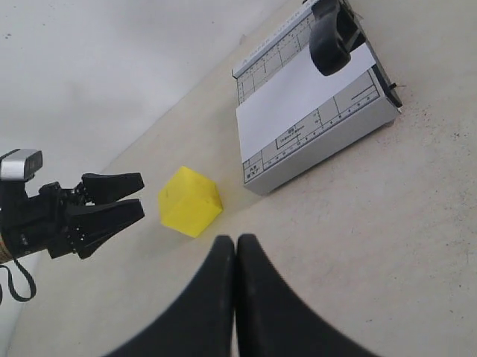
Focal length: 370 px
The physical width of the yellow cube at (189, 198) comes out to 8 cm.
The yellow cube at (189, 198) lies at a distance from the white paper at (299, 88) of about 19 cm.
